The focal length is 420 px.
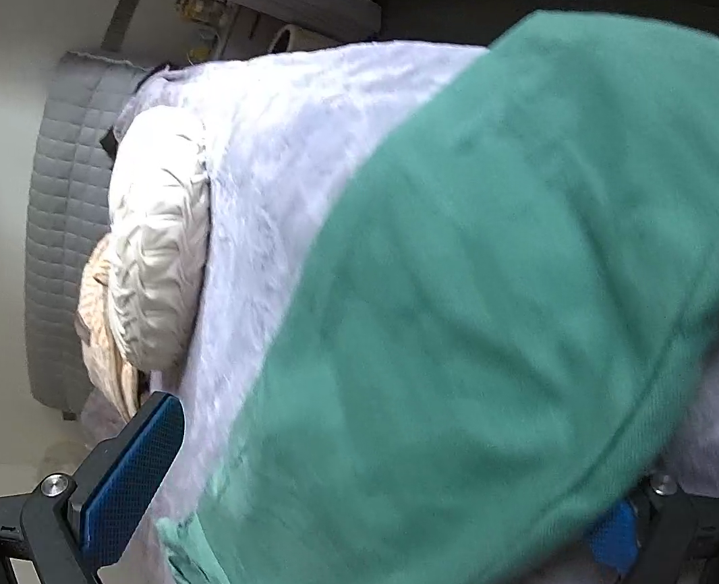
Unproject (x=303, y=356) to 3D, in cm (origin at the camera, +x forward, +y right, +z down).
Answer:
(20.2, -2.7, 3.2)

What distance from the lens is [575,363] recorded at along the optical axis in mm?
87

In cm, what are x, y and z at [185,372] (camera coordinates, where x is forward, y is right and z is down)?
(47.7, -21.6, 10.2)

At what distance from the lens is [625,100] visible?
7.6 centimetres

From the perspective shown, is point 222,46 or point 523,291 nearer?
point 523,291

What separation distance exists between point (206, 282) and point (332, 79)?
256mm

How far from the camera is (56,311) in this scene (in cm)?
142.1

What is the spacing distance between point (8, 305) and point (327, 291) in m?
1.931

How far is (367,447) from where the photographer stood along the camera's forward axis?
6.10 inches

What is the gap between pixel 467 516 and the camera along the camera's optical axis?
0.360 feet

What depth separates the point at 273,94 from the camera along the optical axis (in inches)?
11.24

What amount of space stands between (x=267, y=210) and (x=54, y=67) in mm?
1622

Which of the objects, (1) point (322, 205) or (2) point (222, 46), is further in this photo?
(2) point (222, 46)

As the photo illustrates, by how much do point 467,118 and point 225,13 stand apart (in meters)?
1.550

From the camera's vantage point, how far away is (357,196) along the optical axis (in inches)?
6.64

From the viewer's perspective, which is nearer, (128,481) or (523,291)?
(128,481)

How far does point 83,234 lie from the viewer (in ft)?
4.413

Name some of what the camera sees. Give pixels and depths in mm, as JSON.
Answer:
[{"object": "cream quilted pillow", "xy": [157, 242], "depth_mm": 393}, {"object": "outstretched sleeve", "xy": [502, 328], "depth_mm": 106}, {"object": "beige folded cloth", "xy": [102, 350], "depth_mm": 756}, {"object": "grey padded headboard", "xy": [63, 235], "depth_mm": 1316}]
